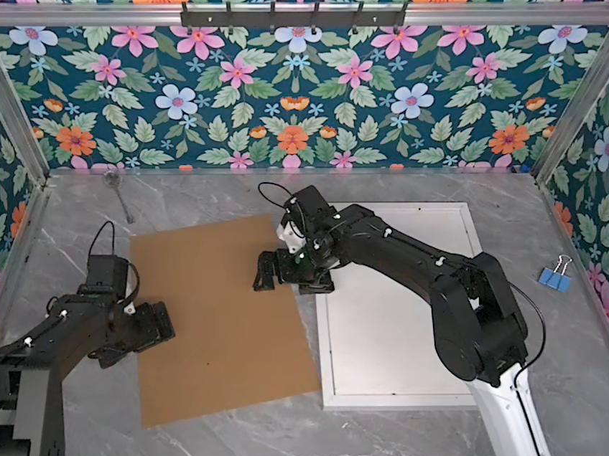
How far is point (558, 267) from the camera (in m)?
1.018
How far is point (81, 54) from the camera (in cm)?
102.4
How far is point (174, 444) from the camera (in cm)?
84.5
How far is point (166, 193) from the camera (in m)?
1.190
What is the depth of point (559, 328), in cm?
98.7
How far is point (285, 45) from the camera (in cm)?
101.5
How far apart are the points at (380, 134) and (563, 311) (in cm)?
51.2
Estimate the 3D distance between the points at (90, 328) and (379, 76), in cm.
75.2
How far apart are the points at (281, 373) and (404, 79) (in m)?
0.634
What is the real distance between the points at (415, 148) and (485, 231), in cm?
24.8
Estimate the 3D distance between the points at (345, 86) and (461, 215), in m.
0.367
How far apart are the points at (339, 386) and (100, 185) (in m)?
0.691
